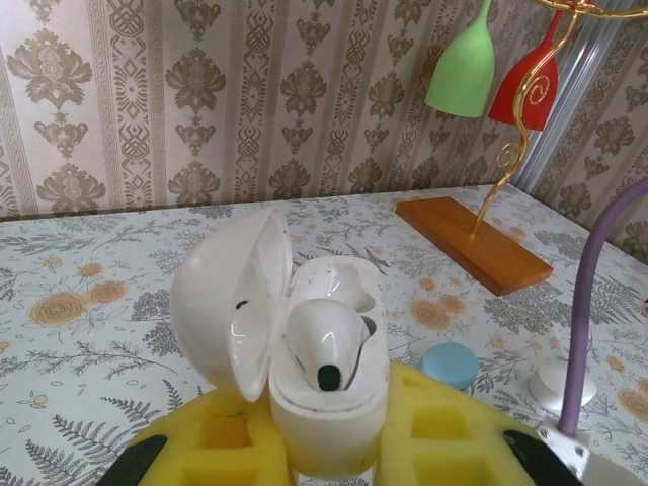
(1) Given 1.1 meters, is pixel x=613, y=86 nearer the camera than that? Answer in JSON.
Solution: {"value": true}
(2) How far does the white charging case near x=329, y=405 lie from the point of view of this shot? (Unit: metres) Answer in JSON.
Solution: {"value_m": 0.058}
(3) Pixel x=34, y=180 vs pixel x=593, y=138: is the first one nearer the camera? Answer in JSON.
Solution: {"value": true}
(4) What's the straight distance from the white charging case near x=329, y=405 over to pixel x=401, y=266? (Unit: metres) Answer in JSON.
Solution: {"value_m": 0.464}
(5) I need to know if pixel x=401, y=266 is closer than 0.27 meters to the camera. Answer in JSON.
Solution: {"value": false}
